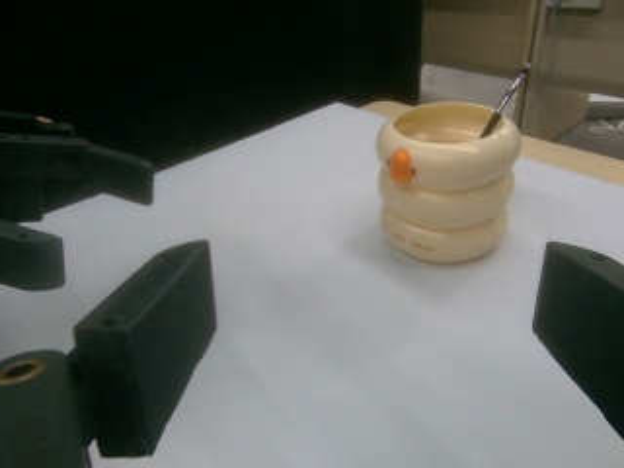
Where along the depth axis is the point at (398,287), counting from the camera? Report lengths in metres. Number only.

0.315

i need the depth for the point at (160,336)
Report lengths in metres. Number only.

0.073

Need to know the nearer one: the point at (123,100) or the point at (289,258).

point at (289,258)

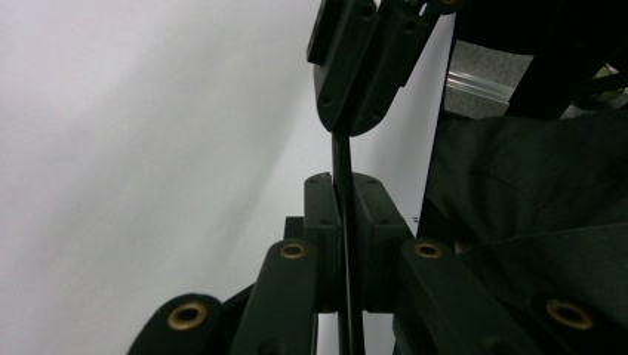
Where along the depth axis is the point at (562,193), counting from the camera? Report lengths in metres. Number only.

0.225

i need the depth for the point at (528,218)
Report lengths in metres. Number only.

0.231

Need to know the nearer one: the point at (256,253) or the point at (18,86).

point at (256,253)

